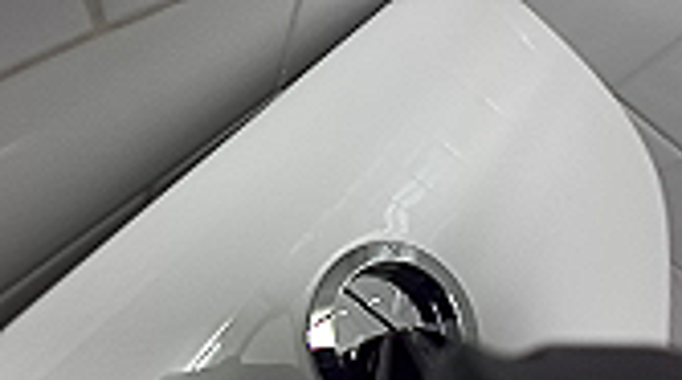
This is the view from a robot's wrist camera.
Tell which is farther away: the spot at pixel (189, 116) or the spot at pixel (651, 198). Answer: spot at pixel (651, 198)
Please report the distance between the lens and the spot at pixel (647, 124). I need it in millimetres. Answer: 283
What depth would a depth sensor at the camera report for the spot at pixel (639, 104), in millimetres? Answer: 277
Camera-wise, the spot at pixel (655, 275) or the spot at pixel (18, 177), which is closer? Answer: spot at pixel (18, 177)
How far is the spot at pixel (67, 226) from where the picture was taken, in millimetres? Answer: 139
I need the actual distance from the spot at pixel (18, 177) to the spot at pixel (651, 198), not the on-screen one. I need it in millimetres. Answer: 267
